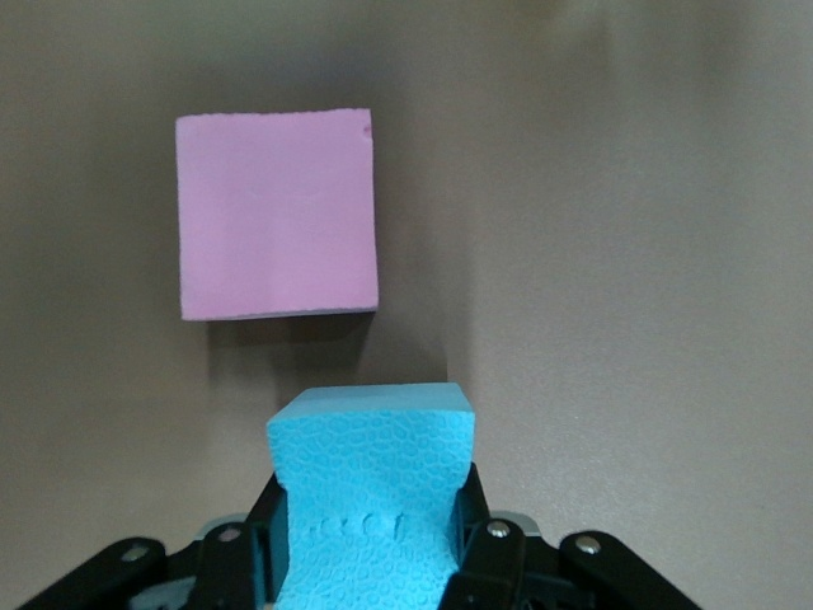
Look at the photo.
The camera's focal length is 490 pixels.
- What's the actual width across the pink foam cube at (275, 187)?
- 6.1 centimeters
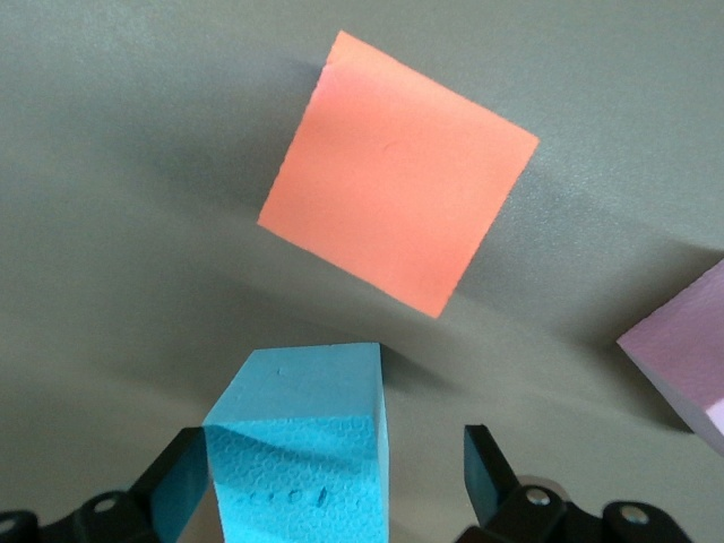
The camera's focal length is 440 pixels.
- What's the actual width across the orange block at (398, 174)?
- 6.1 centimeters
